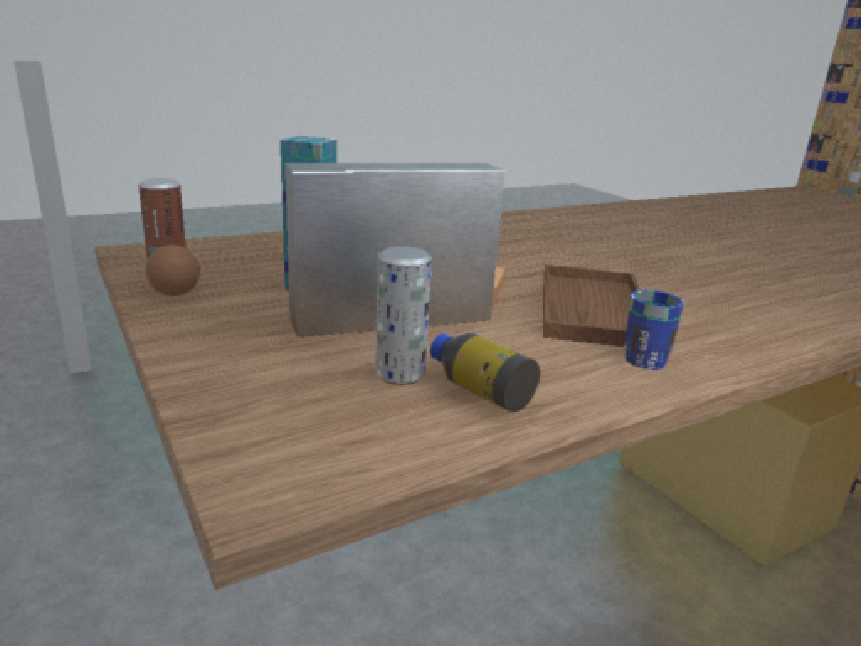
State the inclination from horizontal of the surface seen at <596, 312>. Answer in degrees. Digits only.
0
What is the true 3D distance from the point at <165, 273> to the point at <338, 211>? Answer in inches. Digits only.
10.3
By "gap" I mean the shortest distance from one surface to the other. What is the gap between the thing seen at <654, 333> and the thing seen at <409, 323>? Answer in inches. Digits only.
9.2
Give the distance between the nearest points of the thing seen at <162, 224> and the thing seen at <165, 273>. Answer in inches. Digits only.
0.9
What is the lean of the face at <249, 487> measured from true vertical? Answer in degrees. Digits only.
90
